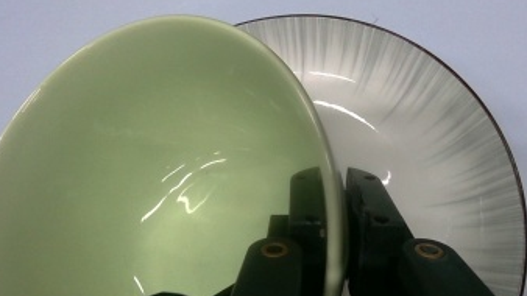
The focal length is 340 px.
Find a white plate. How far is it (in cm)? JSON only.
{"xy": [437, 136], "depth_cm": 14.6}
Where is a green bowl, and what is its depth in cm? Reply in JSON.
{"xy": [148, 198], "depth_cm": 17.6}
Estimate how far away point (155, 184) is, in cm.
17.6
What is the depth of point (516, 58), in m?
0.174
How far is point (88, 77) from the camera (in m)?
0.137
